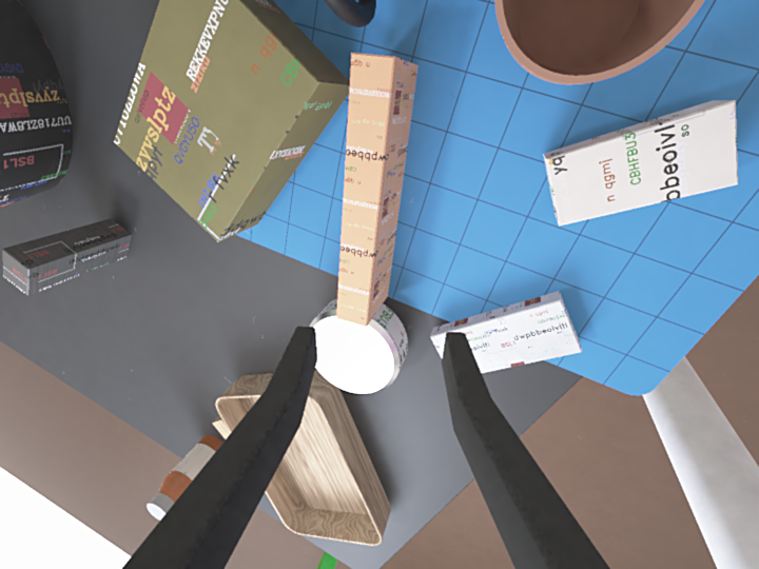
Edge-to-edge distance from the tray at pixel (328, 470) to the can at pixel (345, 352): 0.027 metres
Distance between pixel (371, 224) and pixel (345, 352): 0.123 metres
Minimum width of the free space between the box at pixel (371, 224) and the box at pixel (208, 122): 0.018 metres
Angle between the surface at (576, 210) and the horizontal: 0 degrees
